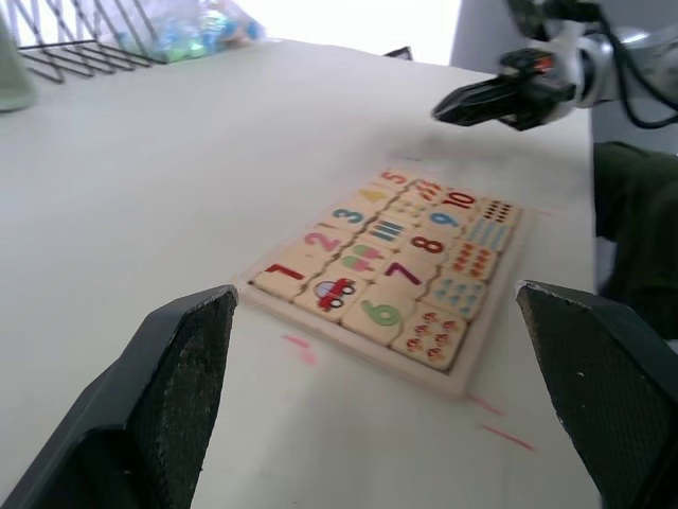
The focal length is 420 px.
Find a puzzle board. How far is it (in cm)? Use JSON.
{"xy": [398, 275], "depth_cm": 24.2}
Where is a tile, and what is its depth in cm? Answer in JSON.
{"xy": [379, 312], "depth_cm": 21.6}
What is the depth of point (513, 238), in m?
0.290
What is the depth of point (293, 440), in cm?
15.9
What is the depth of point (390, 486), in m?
0.148
